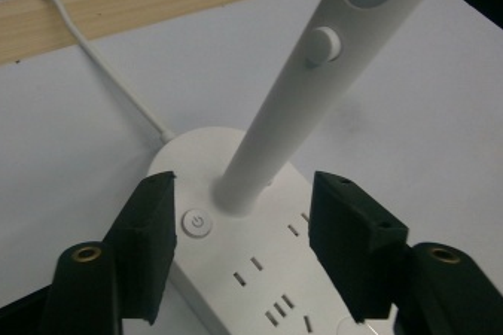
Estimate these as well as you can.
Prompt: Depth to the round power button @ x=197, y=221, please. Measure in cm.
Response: 17 cm.

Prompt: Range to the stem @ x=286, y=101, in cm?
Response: 11 cm.

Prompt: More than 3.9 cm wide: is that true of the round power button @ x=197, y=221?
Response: No.

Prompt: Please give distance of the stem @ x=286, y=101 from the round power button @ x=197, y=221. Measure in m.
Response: 0.09 m.

